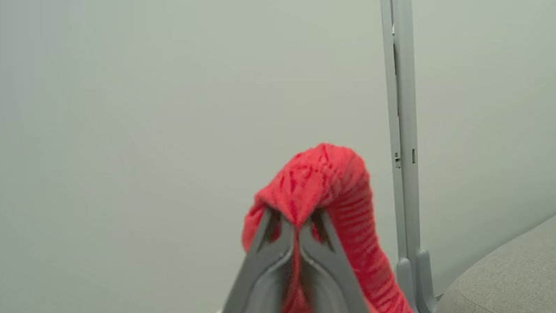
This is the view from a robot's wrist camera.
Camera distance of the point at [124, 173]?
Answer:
20 in
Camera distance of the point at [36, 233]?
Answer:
19 in
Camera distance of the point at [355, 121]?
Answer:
28 in
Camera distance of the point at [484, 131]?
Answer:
35 in
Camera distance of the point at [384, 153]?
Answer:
30 in
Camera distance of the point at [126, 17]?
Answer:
19 in
